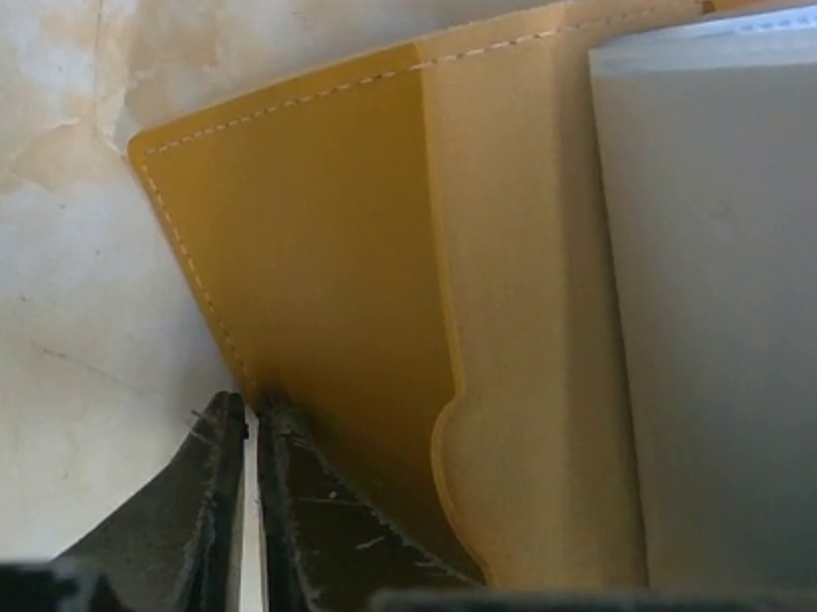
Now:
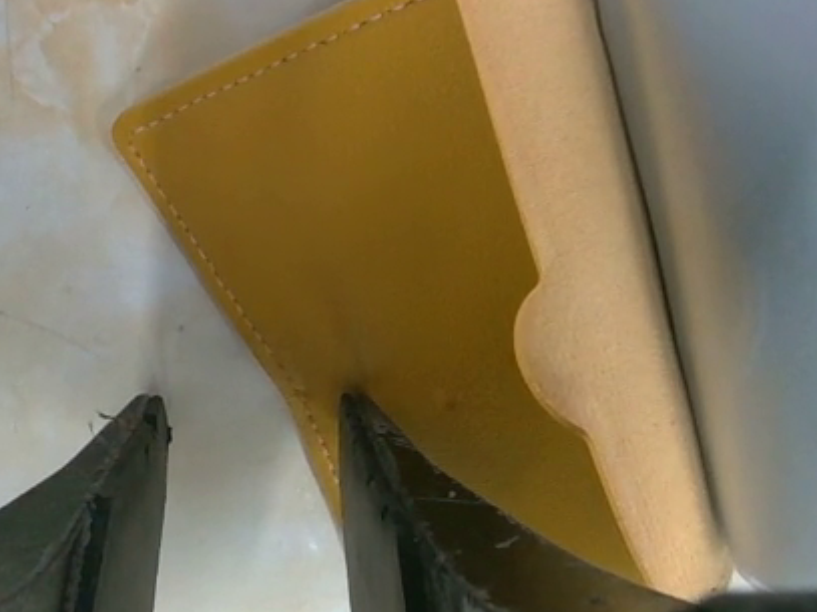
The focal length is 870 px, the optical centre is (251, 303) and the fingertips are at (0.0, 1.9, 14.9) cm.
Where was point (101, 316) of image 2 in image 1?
[158, 363]
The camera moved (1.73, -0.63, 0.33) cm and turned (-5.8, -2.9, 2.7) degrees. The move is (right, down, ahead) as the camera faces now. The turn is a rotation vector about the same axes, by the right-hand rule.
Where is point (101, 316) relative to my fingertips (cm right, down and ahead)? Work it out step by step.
Match in image 1: (158, 363)
Lens distortion: small
With the camera's turn undone = (158, 363) rotated by (5.8, 2.9, -2.7) degrees = (203, 278)
Disparity in x = 203 − 101 = 102 px
Pixels from centre = 203 − 251 = -48 px
Depth = (focal length × move right − pixels from centre × move ahead) / disparity = (870 × 1.73 − (-48) × 0.33) / 102 = (1505.1 − (-15.84)) / 102 = 1520.94 / 102 = 14.9 cm
Right of the camera = (x − centre x) × depth / focal length = (101 − 251) × 14.9 / 870 = -2.6 cm
Down from the camera = (y − centre y) × depth / focal length = (316 − 303) × 14.9 / 870 = 0.2 cm
Offset = (right, down, depth) − fingertips = (-2.6, 0.2, 14.9) − (0.0, 1.9, 14.9) = (-2.6, -1.7, 0.0) cm
Between the fingers? maybe
